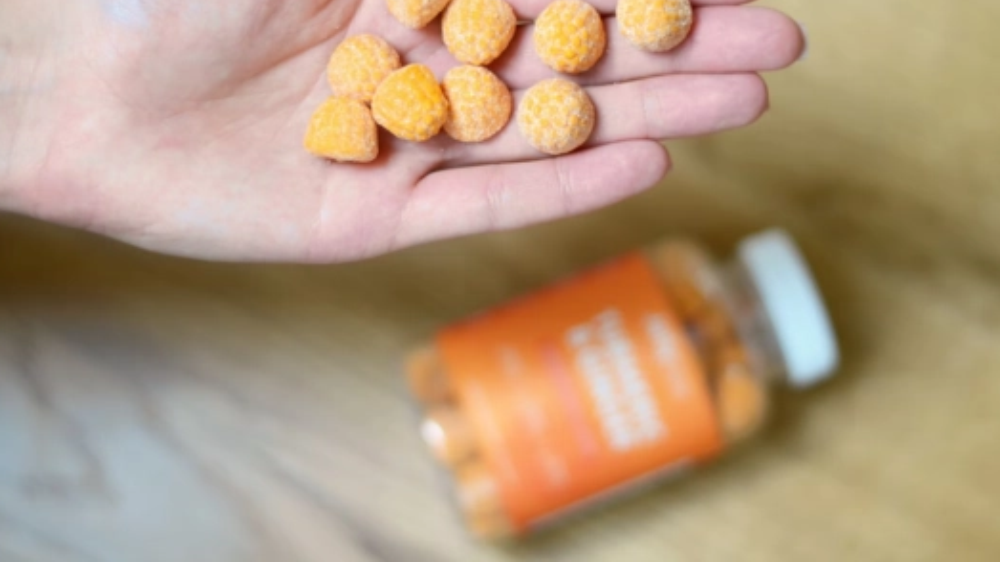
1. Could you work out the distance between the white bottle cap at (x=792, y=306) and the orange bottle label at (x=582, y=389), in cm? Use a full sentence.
Between the white bottle cap at (x=792, y=306) and the orange bottle label at (x=582, y=389), the distance is 6.6 centimeters.
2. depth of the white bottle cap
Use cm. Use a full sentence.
Measured from the camera, the white bottle cap is 47.4 centimeters away.
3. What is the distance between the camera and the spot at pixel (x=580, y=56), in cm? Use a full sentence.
Looking through the camera, the spot at pixel (x=580, y=56) is about 44.8 centimeters away.
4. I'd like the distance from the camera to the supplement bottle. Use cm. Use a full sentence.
The camera sees the supplement bottle at a depth of 46.8 centimeters.
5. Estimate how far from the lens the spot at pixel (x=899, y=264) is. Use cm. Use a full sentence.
Seen from the camera, the spot at pixel (x=899, y=264) lies at a depth of 53.1 centimeters.
